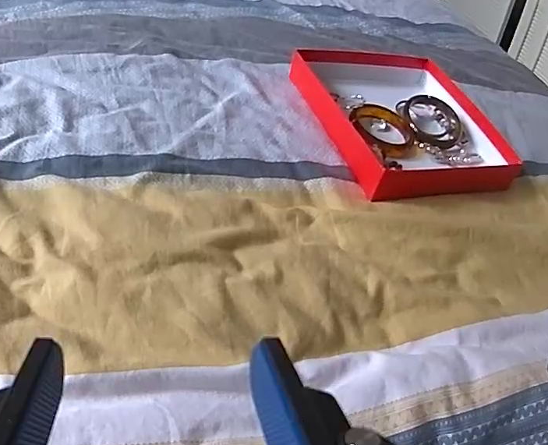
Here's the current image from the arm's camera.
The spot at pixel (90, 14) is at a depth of 58.8 centimetres.
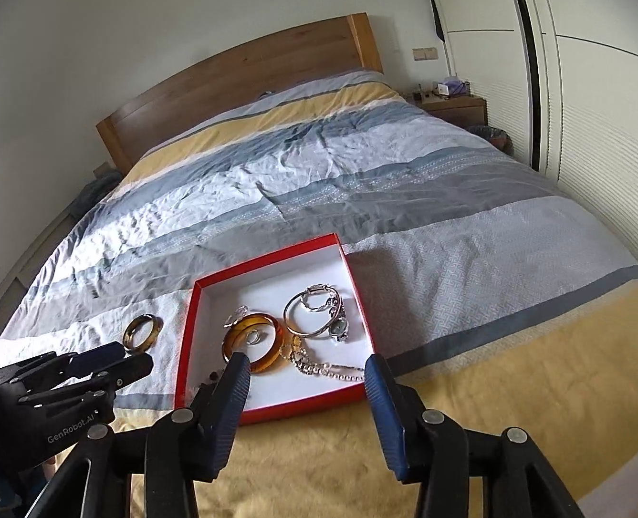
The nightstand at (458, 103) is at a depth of 134.1 centimetres.
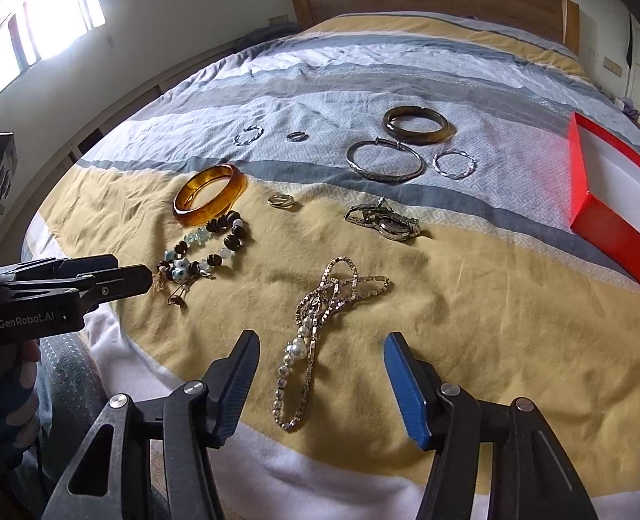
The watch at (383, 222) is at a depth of 17.5 centimetres.
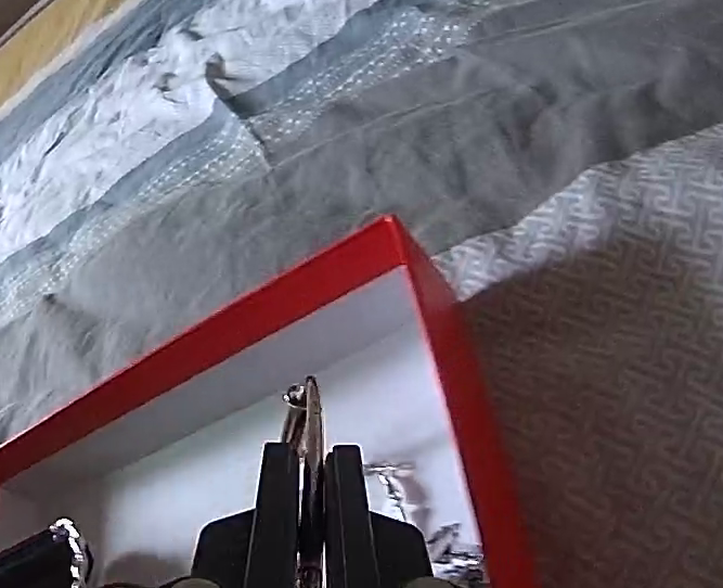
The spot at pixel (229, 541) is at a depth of 9.2 centimetres.
